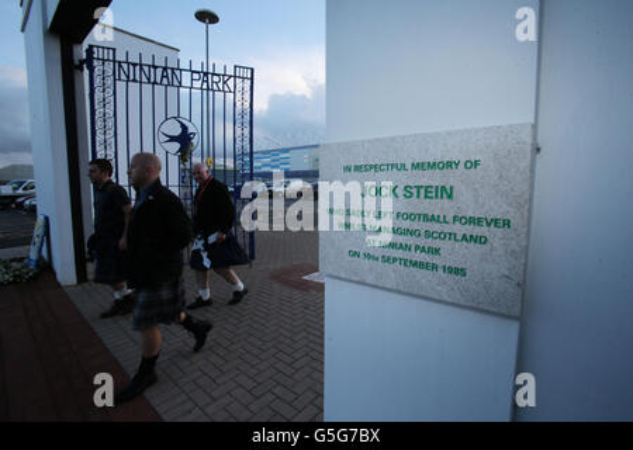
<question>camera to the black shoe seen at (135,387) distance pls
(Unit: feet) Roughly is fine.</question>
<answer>7</answer>
